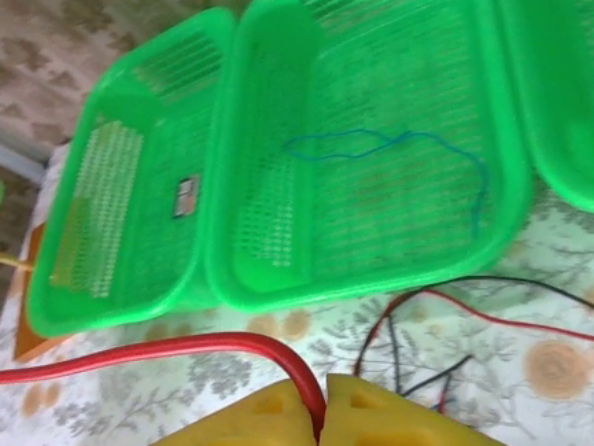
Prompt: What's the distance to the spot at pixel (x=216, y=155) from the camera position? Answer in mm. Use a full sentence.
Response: The depth at the spot at pixel (x=216, y=155) is 498 mm.

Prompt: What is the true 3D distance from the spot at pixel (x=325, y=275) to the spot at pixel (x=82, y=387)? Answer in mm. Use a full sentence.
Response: Going straight from the spot at pixel (x=325, y=275) to the spot at pixel (x=82, y=387) covers 340 mm.

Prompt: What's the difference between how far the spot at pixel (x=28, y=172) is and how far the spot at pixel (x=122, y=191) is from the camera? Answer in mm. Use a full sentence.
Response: Subtracting the depth of the spot at pixel (x=122, y=191) from that of the spot at pixel (x=28, y=172) gives 260 mm.

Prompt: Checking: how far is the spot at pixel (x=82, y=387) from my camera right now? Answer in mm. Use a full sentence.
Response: Relative to the camera, the spot at pixel (x=82, y=387) sits at a depth of 633 mm.

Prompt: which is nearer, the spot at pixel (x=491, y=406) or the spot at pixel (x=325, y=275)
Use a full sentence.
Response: Of the spot at pixel (x=491, y=406) and the spot at pixel (x=325, y=275), the shallower in depth is the spot at pixel (x=491, y=406).

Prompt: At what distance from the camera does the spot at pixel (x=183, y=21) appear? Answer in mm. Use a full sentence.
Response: From where the picture was taken, the spot at pixel (x=183, y=21) is about 652 mm away.

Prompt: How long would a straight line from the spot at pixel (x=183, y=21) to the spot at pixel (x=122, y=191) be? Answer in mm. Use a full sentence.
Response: The direct distance between the spot at pixel (x=183, y=21) and the spot at pixel (x=122, y=191) works out to 232 mm.

